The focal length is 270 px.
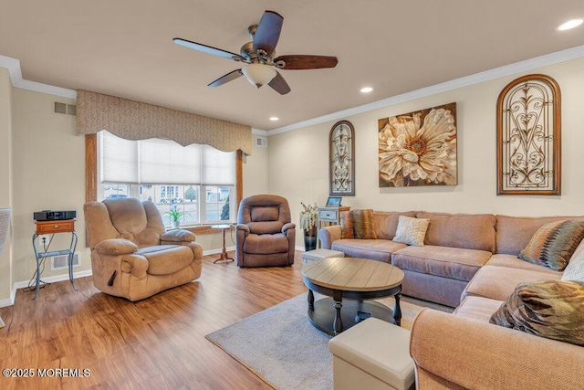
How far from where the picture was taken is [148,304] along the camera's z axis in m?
2.90

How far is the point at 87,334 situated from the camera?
2.28 metres

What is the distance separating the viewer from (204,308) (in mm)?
2797

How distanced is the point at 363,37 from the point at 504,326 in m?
2.45

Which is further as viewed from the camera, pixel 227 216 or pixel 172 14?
pixel 227 216

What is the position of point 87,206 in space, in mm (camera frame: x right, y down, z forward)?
(-2407, 139, 3211)

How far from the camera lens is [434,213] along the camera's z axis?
363 cm

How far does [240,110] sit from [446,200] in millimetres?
3484

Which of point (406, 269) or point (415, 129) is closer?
point (406, 269)

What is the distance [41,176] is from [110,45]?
2152mm

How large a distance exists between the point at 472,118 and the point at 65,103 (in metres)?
5.37

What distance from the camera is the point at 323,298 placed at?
2.96 metres

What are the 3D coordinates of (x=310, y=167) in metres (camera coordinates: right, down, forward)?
(0.37, -0.54, 5.41)

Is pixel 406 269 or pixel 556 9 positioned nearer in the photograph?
pixel 556 9

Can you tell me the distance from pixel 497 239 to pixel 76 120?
5.53m

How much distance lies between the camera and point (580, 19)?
2.26 meters

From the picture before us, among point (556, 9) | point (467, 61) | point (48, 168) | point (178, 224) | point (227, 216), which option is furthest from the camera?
point (227, 216)

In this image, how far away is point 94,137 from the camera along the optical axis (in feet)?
12.9

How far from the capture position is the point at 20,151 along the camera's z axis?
134 inches

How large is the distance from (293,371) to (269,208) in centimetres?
332

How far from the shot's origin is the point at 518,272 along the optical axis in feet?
7.30

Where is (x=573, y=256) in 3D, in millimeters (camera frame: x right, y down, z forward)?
(2235, 485, 2170)

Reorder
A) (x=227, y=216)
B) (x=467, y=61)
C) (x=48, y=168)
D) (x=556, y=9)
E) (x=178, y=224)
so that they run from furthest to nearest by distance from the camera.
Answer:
(x=227, y=216), (x=178, y=224), (x=48, y=168), (x=467, y=61), (x=556, y=9)
